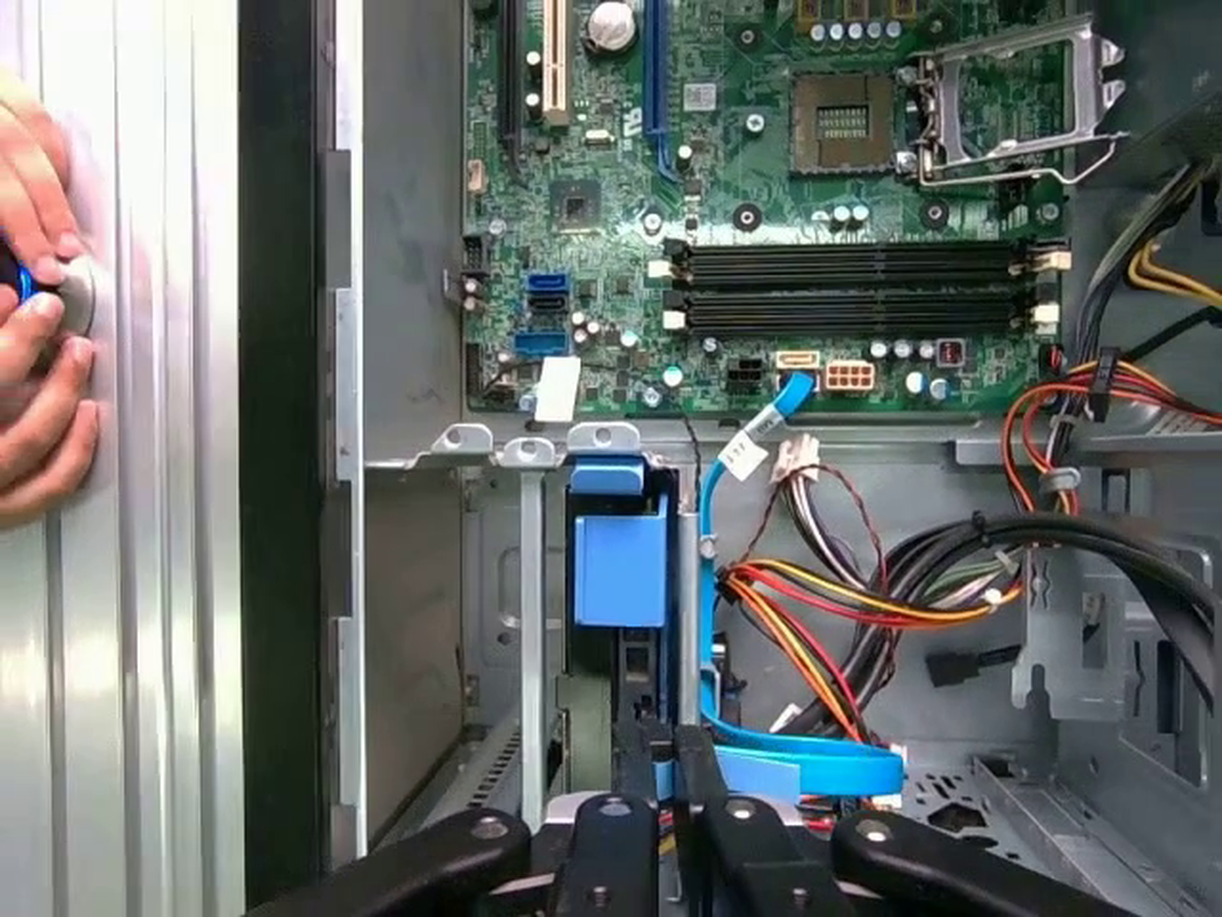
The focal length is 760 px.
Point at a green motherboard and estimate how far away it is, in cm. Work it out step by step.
Pixel: (783, 109)
Edges: (464, 208), (1062, 208)
Apparent size = 1062 - 464 = 598 px
Real size ≈ 24.3 cm
Depth = focal length × real size / apparent size = 760 × 24.3 / 598 = 30.9 cm
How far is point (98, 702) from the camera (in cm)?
36.5
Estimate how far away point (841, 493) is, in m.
0.319
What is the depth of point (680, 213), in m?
0.315
